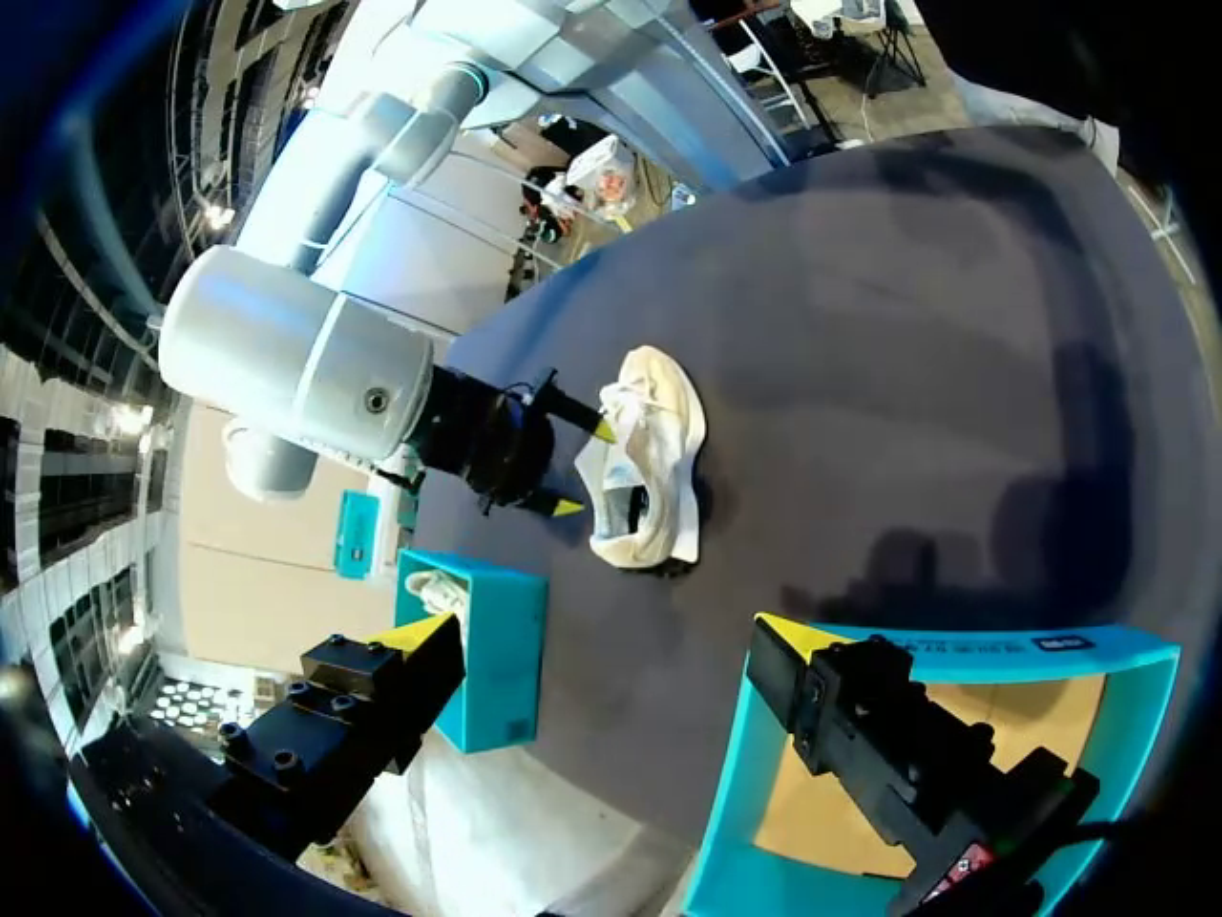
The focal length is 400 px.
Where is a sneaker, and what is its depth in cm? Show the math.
Position in the image: (638, 476)
Endpoints: (579, 454), (694, 461)
Span in pixels = sqrt((694 - 579)^2 + (461 - 454)^2) = 115 px
Real span ≈ 13.3 cm
Distance = focal length * real span / span in pixels = 400 * 13.3 / 115 = 46.3 cm
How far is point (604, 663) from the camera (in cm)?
51.6
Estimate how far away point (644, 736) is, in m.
0.442
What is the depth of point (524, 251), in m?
2.616
